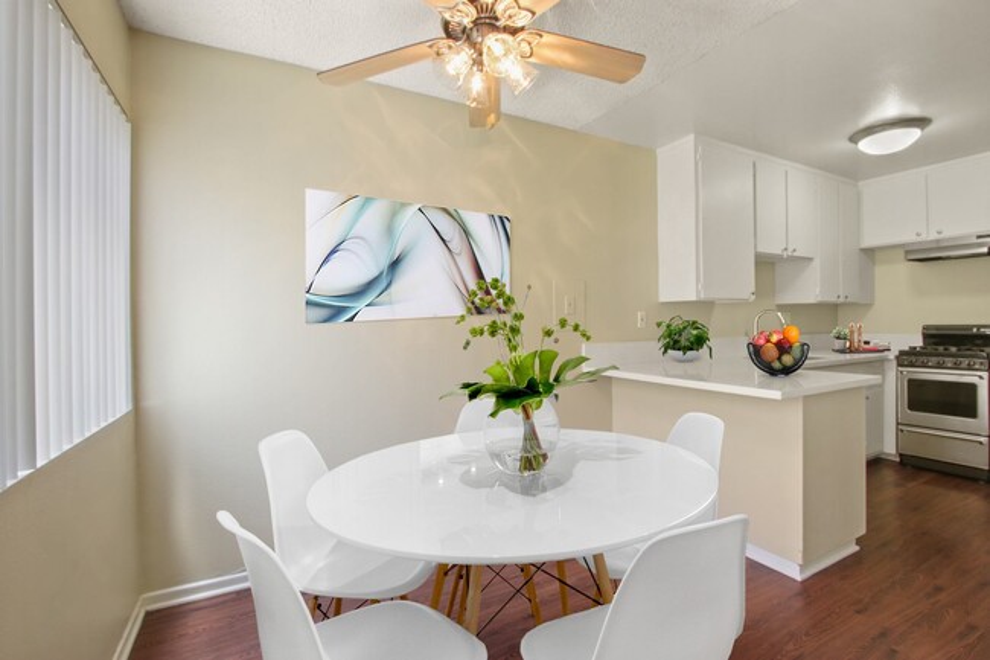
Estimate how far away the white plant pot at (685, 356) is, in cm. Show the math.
Endpoints: (666, 355), (701, 356)
Physical size ≈ 21.4 cm
Size in pixels = √((701 − 666)² + (356 − 355)²) = 35 px
Focal length ≈ 490 px
Depth = focal length × physical size / size in pixels = 490 × 21.4 / 35 = 299.6 cm
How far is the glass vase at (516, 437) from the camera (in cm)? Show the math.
Endpoints: (482, 437), (559, 437)
Physical size ≈ 21.4 cm
Size in pixels = 559 − 482 = 77 px
Depth = focal length × physical size / size in pixels = 490 × 21.4 / 77 = 136.2 cm
